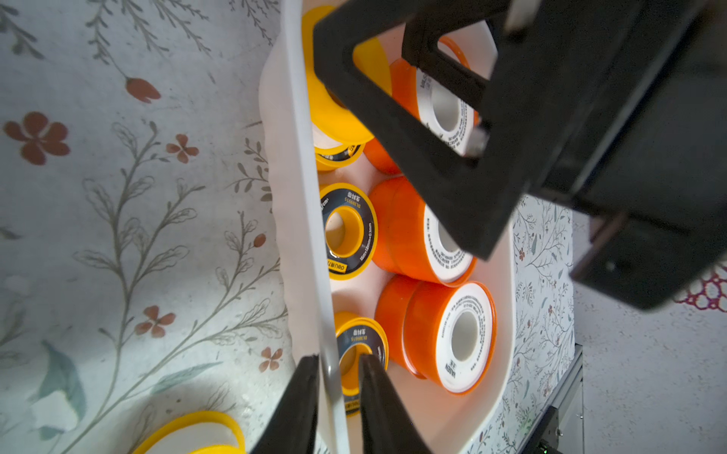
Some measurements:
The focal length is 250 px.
If the photo is revealed on screen with an upward wipe, which of the orange spool @ x=417, y=251 or the yellow spool @ x=359, y=331 shows up first?
Answer:
the yellow spool
If the picture were flipped upside down, would the yellow spool @ x=359, y=331 be below the orange spool @ x=417, y=251?
Answer:
no
